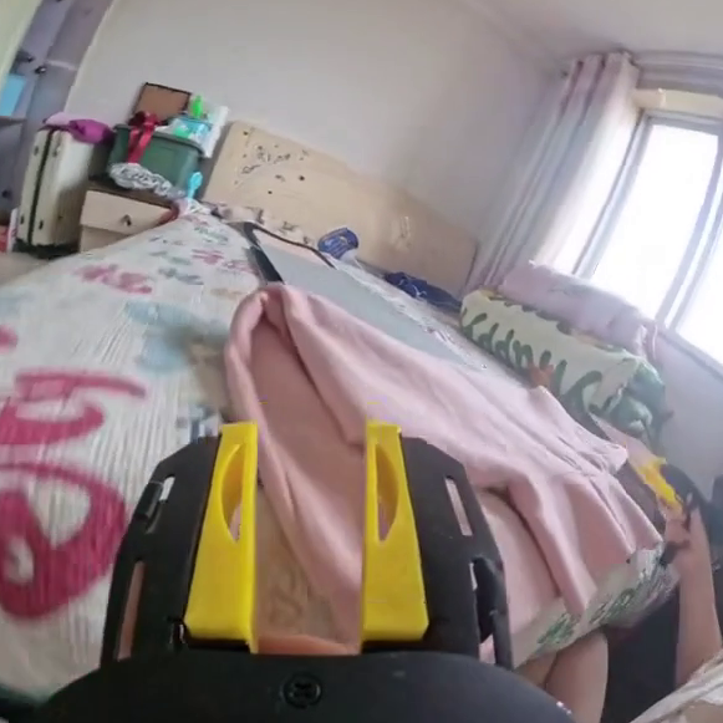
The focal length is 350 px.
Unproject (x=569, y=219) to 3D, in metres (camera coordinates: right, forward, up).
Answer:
(1.205, 1.778, 0.842)

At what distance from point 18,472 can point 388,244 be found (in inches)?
91.56

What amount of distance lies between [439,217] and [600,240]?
105.7cm

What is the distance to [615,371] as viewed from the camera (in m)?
0.947

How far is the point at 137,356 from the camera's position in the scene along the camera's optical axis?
9.23 inches

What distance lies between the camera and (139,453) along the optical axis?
153 mm

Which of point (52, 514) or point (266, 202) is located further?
point (266, 202)

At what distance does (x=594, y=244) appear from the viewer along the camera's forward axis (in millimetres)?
1854

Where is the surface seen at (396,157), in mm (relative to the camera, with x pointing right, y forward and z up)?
(251, 2083, 1316)

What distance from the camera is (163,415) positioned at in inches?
7.46

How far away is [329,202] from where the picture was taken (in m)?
2.028

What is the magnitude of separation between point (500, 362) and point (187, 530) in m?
1.372

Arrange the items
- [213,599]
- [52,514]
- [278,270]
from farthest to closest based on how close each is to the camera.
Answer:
[278,270] → [52,514] → [213,599]

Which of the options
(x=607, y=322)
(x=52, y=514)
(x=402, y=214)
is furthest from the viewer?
(x=402, y=214)

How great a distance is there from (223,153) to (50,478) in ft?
6.931

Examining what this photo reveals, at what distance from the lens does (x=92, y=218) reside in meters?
1.199

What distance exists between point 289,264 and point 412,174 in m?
1.578

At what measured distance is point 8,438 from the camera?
11.1cm

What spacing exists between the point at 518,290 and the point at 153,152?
1824 millimetres

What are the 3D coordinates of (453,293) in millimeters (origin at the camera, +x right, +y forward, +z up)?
(664, 2488, 499)

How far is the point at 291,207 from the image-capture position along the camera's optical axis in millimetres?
1943

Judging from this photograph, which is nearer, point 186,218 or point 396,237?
point 186,218

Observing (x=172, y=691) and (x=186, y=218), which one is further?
(x=186, y=218)
